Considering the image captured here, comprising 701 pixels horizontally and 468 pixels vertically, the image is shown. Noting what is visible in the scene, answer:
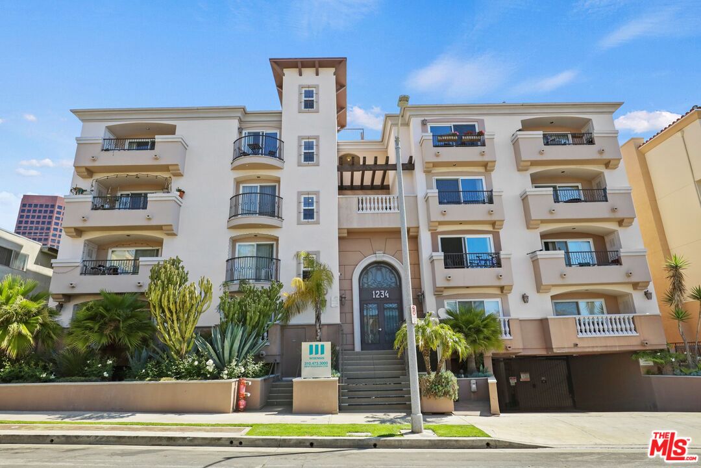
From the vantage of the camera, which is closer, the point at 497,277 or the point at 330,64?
the point at 497,277

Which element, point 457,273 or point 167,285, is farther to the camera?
point 457,273

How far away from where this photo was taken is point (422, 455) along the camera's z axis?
9203 mm

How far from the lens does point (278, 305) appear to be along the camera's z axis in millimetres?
17781

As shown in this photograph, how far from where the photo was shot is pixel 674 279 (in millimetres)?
18422

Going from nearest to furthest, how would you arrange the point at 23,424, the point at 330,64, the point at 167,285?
the point at 23,424
the point at 167,285
the point at 330,64

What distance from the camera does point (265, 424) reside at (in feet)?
38.0

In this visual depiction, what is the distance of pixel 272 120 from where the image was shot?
2269 centimetres

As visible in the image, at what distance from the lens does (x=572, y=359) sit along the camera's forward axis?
22641mm

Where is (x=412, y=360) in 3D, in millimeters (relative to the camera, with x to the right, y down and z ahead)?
(1652, 3365, 11047)

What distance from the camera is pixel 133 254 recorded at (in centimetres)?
2116

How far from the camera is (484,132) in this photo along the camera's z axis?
21609 mm

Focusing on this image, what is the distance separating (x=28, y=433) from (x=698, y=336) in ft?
88.3

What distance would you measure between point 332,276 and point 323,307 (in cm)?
149

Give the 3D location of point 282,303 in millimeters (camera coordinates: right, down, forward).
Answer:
(-2946, 3030, 18000)

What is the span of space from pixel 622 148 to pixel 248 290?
24575 millimetres

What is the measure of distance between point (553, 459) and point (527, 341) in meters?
10.0

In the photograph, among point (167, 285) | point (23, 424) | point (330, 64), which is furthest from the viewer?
point (330, 64)

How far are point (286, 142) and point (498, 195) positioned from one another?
436 inches

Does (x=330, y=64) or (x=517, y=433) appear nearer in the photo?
(x=517, y=433)

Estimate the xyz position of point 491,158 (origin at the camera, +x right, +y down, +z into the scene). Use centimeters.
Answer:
(709, -376, 2081)

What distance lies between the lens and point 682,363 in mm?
17406

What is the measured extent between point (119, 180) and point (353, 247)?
42.5ft
